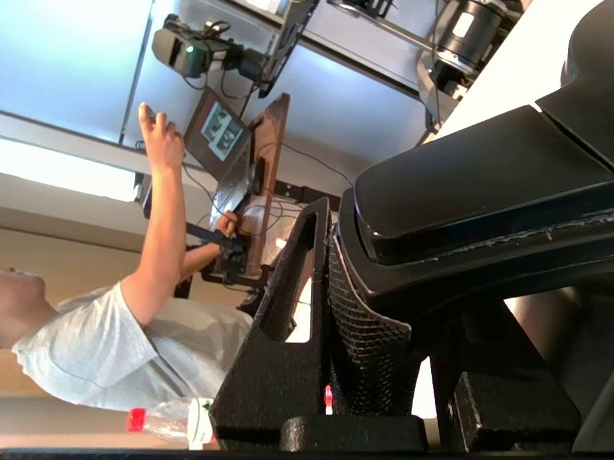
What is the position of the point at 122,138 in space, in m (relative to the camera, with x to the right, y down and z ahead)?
(-0.681, -0.341, 1.601)

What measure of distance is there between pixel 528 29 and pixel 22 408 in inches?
97.23

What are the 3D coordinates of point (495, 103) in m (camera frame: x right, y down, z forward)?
(0.175, -0.117, 0.374)

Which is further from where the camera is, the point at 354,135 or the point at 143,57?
the point at 354,135

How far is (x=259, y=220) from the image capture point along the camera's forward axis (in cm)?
112.7

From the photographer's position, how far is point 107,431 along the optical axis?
207.3 cm

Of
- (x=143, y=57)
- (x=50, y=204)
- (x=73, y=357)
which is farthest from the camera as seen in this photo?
(x=50, y=204)

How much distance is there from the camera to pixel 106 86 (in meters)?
1.435

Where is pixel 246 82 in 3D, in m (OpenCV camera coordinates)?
(-0.185, -0.462, 1.322)

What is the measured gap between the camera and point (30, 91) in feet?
4.677

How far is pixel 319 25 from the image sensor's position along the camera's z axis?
1.431m

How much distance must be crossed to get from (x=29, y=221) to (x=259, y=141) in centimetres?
236.6

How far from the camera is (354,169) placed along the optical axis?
1854 mm

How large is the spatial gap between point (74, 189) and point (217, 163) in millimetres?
2428

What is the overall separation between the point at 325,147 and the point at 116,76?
2.622ft

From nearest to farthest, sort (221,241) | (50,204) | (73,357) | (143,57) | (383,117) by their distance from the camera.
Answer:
(73,357), (221,241), (143,57), (383,117), (50,204)

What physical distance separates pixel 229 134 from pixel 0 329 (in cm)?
78.5

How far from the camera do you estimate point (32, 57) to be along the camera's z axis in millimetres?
1344

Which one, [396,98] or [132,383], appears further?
[396,98]

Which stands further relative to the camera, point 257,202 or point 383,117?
point 383,117

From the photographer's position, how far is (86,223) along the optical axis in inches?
120.44

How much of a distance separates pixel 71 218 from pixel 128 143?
68.59 inches

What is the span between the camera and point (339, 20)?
1427 millimetres
